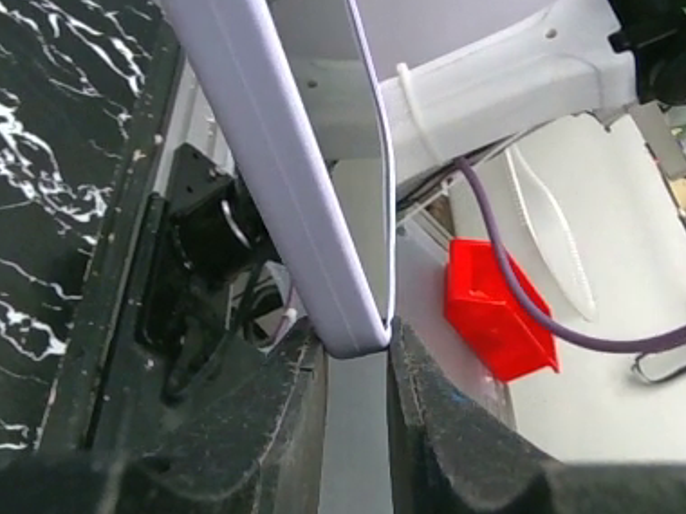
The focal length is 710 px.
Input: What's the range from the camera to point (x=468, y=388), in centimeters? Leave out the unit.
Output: 84.0
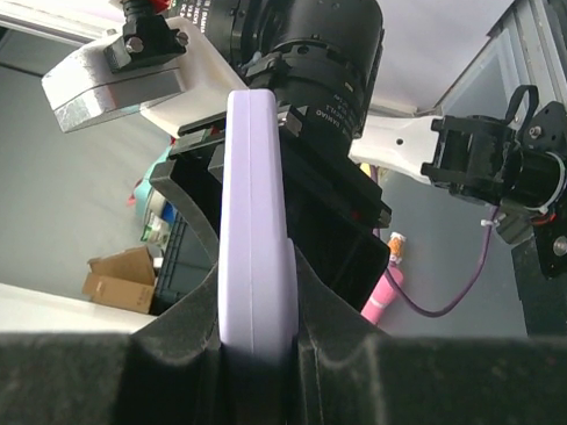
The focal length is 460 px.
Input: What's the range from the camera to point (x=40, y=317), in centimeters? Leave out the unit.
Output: 237.8
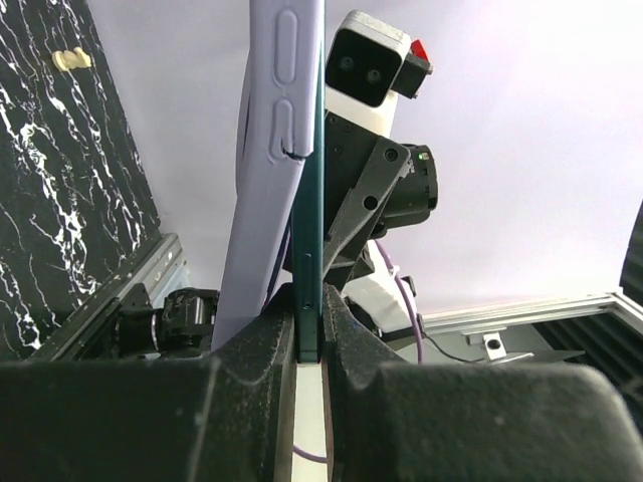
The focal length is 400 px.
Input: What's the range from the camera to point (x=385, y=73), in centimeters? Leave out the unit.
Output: 22.9
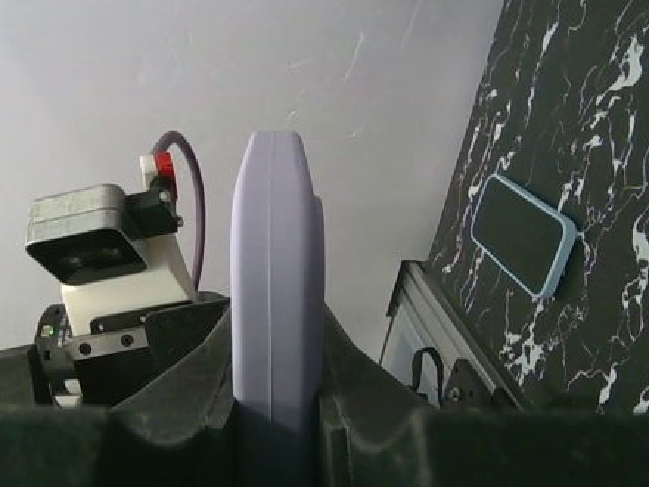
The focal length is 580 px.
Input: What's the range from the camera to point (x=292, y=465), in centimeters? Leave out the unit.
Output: 8.3
